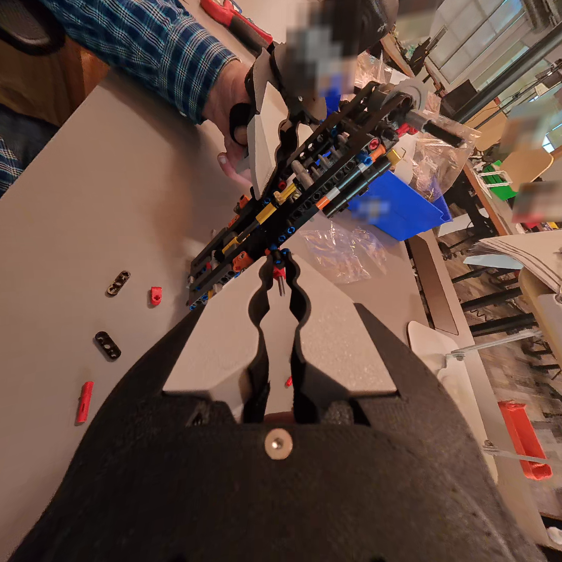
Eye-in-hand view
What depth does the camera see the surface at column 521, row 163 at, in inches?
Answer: 62.5 inches
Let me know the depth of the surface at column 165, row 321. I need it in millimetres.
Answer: 206 millimetres
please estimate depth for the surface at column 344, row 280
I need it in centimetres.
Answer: 36.1 centimetres
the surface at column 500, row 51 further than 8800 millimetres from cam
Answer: Nope
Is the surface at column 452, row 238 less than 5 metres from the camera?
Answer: Yep
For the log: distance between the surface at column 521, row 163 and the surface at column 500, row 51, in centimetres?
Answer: 581.0 centimetres
